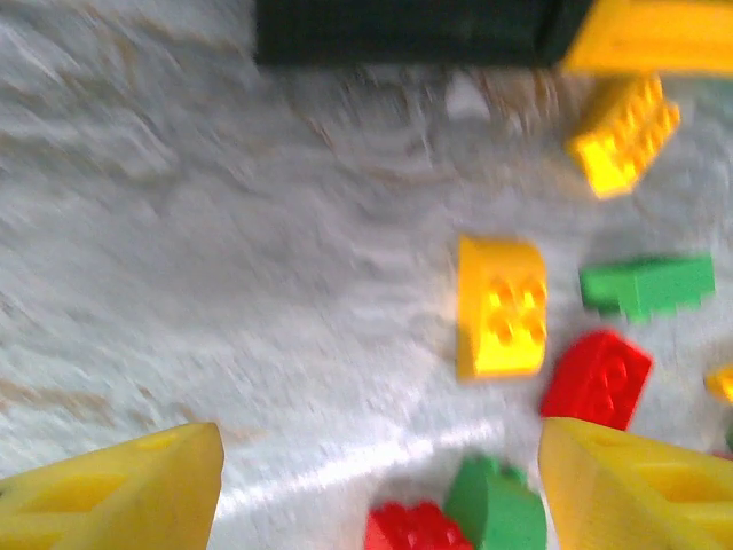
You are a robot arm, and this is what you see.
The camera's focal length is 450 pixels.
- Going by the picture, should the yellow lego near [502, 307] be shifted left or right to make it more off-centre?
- right
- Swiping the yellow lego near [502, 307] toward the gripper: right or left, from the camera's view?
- left
